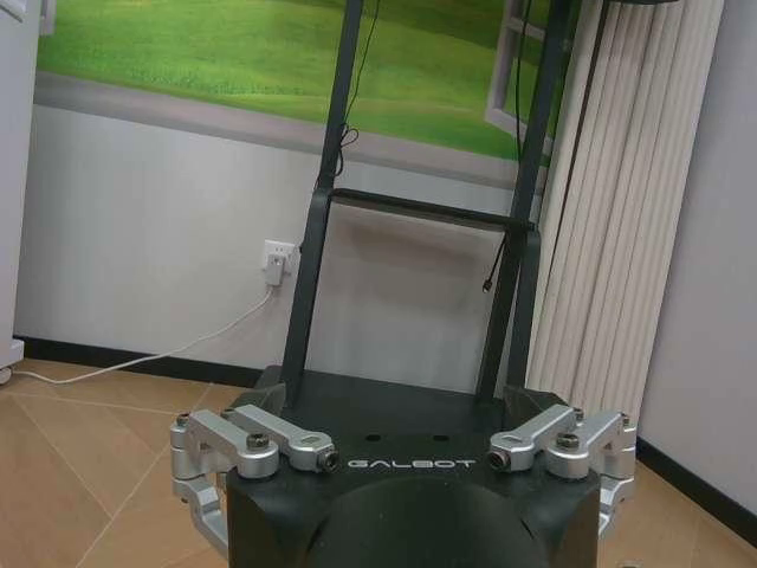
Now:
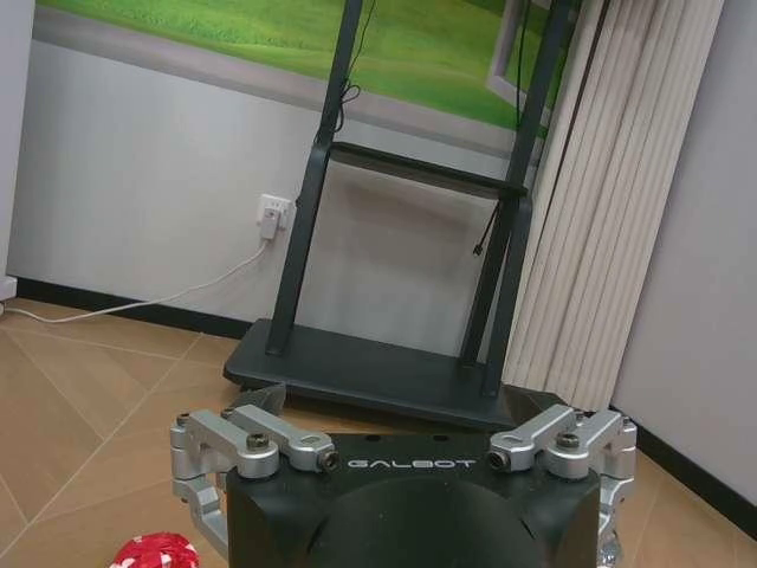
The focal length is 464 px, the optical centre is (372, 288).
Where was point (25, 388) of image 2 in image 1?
[32, 461]
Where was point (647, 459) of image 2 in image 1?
[683, 497]
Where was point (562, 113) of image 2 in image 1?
[563, 142]
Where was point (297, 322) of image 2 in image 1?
[308, 367]
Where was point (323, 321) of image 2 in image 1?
[334, 364]
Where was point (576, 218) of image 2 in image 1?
[586, 246]
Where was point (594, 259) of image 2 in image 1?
[608, 287]
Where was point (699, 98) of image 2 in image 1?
[702, 118]
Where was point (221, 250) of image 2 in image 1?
[228, 298]
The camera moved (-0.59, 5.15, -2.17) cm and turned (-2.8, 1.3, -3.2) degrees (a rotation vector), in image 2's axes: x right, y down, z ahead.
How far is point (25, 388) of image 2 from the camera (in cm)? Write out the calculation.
Match in image 1: (32, 461)
Lens distortion: small
With the camera's turn undone = (32, 461) rotated by (2.8, -1.3, 3.2) degrees = (13, 419)
Disparity in y = 419 - 388 = 31 px
Pixels from centre = 419 - 288 = 131 px
Depth = (focal length · move down - pixels from centre · move ahead) / disparity = (464 · 5.15 - 131 · (-2.17)) / 31 = (2389.6 - (-284.27)) / 31 = 2673.87 / 31 = 86.3 cm
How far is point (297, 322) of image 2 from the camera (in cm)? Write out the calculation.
Match in image 1: (308, 367)
Lens distortion: small
With the camera's turn undone = (308, 367) rotated by (2.8, -1.3, 3.2) degrees = (294, 340)
Disparity in y = 340 - 322 = 18 px
Pixels from centre = 340 - 288 = 52 px
Depth = (focal length · move down - pixels from centre · move ahead) / disparity = (464 · 5.15 - 52 · (-2.17)) / 18 = (2389.6 - (-112.84)) / 18 = 2502.44 / 18 = 139.0 cm
